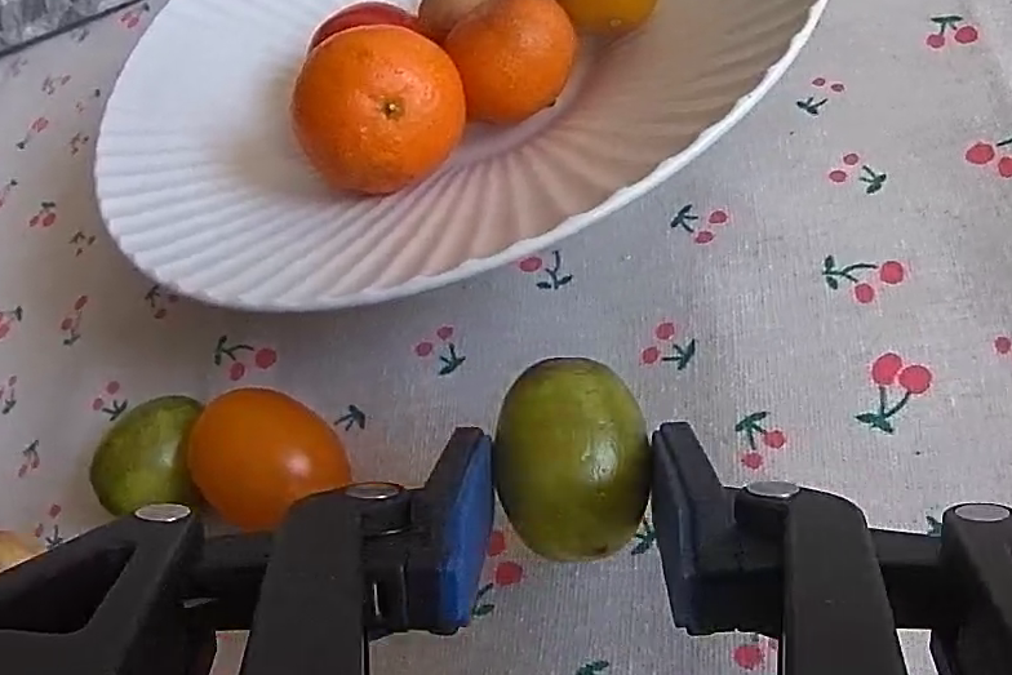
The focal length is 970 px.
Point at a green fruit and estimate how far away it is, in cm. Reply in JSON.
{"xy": [571, 458], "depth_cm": 12.9}
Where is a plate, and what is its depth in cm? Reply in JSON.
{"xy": [266, 214], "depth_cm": 23.6}
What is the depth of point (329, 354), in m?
0.233
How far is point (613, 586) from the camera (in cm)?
17.2
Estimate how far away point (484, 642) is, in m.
0.172
